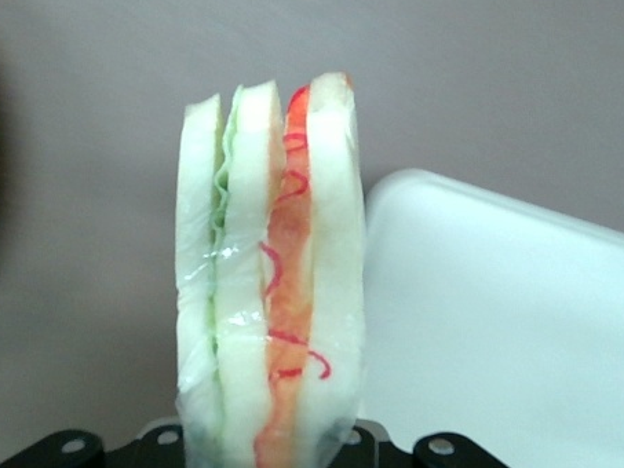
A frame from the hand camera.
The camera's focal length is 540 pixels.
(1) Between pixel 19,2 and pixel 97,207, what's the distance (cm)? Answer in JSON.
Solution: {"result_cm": 13.6}
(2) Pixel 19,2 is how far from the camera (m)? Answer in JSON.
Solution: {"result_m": 0.330}
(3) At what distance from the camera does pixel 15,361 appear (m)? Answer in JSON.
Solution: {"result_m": 0.387}
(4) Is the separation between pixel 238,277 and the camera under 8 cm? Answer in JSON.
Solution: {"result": false}
